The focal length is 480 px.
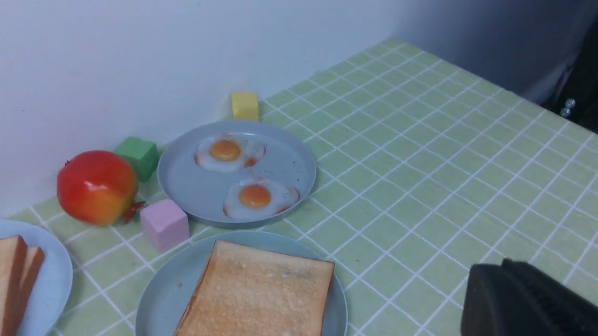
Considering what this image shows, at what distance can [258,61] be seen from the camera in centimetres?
68.1

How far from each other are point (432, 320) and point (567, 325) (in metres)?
0.39

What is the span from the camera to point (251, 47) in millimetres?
659

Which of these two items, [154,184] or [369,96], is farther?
[369,96]

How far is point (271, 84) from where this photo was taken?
0.73 meters

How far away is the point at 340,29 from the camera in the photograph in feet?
2.58

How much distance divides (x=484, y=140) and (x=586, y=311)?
2.123ft

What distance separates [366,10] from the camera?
32.04 inches

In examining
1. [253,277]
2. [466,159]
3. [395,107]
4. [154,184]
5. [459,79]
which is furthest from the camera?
[459,79]

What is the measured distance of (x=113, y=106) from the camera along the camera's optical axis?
55.0 centimetres

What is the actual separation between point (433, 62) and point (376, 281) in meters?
0.52

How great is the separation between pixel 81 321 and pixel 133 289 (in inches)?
1.97

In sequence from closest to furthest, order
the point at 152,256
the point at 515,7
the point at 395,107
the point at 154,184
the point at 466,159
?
the point at 152,256 → the point at 154,184 → the point at 466,159 → the point at 395,107 → the point at 515,7

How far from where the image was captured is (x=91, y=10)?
1.568 feet

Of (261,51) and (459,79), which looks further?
(459,79)

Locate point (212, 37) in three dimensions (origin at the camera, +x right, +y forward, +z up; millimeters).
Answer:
(-107, 601, 161)

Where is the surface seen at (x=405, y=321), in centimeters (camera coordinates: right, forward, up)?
(10.2, 45.1, -14.7)

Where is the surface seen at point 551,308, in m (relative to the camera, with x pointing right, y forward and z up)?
(0.051, 0.094, -0.028)

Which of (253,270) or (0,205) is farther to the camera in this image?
(0,205)

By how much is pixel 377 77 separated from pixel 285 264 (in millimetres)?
466

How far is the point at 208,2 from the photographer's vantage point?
570 millimetres

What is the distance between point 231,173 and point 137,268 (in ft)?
0.55

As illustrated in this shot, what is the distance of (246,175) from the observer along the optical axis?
0.59 m
